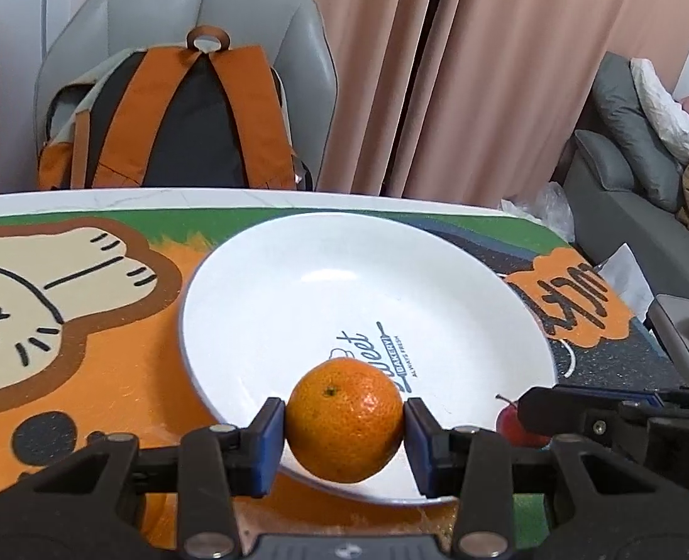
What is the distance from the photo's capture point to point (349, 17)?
1.303 meters

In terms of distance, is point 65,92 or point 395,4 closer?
point 65,92

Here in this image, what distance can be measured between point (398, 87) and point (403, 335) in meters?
1.357

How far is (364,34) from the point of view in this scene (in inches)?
53.10

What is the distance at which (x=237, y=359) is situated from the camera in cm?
23.6

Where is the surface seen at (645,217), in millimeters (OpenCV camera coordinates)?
(1182, -255, 1554)

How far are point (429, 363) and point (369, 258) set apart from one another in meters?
0.084

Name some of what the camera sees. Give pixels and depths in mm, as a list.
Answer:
- mandarin orange (344,420): 121 mm
- white plate (325,280): 306 mm

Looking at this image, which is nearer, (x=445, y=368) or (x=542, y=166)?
(x=445, y=368)

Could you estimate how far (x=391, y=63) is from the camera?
1416 mm

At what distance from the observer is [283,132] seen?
611 millimetres

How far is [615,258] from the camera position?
60.66 inches

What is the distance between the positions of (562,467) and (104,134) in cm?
61.5

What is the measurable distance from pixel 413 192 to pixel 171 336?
161.8 cm

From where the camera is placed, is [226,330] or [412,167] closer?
[226,330]

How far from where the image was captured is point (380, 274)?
12.51 inches

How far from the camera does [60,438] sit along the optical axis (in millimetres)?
193

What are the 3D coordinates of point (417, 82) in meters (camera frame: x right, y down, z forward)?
(0.249, -0.678, 1.488)
